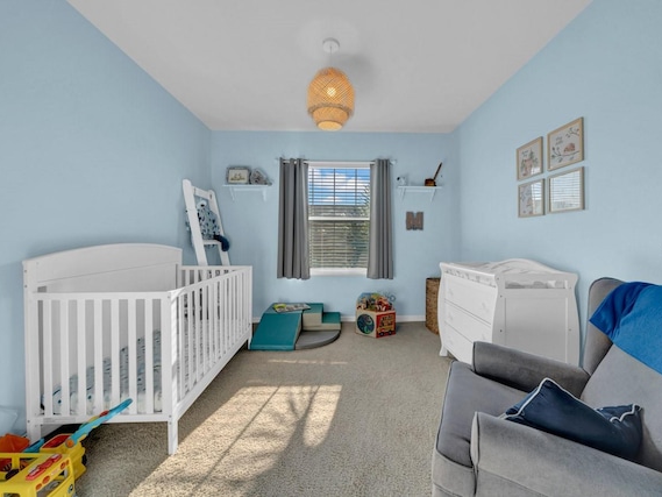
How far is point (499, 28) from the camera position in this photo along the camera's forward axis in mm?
1675

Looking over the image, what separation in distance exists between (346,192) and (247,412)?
2.45 metres

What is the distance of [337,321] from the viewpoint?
119 inches

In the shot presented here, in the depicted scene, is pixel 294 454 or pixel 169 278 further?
pixel 169 278

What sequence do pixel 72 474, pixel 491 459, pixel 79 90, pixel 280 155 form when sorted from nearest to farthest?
1. pixel 491 459
2. pixel 72 474
3. pixel 79 90
4. pixel 280 155

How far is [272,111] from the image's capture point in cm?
279

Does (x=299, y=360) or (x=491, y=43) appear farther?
(x=299, y=360)

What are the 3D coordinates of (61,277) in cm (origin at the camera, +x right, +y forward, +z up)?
(-141, 151, -15)

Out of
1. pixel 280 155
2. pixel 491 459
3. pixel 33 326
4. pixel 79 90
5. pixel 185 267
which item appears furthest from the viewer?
pixel 280 155

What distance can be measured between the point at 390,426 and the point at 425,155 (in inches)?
112

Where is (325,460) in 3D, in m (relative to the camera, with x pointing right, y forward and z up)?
(-0.02, 1.29, -1.00)

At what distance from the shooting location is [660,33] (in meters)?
1.16

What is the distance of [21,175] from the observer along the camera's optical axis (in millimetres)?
1402

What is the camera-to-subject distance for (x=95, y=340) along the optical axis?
52.3 inches

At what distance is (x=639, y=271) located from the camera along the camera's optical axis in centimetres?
127

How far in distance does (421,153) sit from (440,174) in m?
0.34

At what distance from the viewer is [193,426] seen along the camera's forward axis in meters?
1.56

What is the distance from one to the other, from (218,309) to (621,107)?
2706mm

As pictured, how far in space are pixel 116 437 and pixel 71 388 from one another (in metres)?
0.34

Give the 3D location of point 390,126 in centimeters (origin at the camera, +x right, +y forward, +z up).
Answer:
(68, 307, 138)

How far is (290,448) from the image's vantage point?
1374 millimetres

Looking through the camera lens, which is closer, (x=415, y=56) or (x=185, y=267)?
(x=415, y=56)

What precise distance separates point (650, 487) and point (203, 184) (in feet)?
11.6
